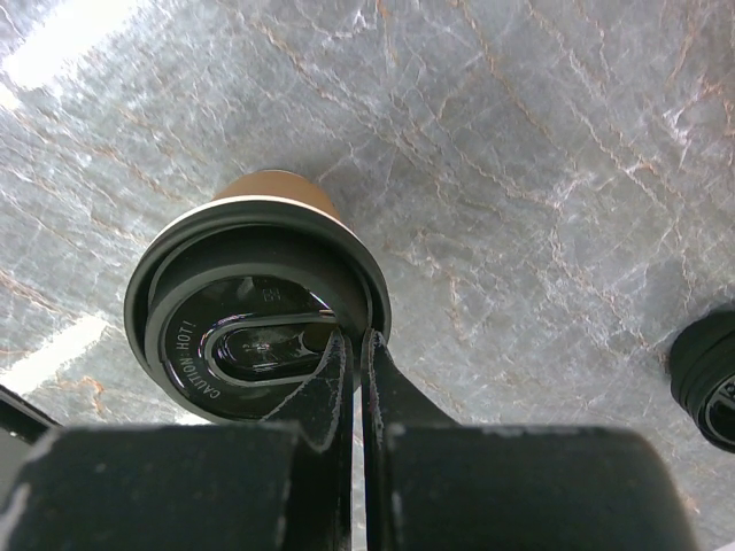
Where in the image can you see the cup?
(276,189)

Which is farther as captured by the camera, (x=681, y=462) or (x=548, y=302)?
(x=681, y=462)

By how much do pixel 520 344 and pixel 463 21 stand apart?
198 mm

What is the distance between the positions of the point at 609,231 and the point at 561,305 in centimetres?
5.5

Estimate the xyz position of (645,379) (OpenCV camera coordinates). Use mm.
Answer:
(210, 77, 333)

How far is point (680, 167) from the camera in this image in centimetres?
25.4

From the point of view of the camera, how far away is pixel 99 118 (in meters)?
0.204

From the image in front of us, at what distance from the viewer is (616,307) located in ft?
0.972

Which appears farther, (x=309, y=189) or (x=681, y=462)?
(x=681, y=462)

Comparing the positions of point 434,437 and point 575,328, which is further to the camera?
point 575,328

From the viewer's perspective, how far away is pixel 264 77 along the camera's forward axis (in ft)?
0.673

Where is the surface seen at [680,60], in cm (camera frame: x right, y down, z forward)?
(16.0, -11.0, 22.6)

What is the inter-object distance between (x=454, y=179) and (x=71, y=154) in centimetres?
18.8

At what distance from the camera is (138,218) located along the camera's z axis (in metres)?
0.228

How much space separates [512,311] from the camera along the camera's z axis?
0.287 m

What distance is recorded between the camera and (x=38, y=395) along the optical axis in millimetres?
270

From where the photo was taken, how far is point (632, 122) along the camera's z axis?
238 millimetres

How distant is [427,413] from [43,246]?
0.763ft
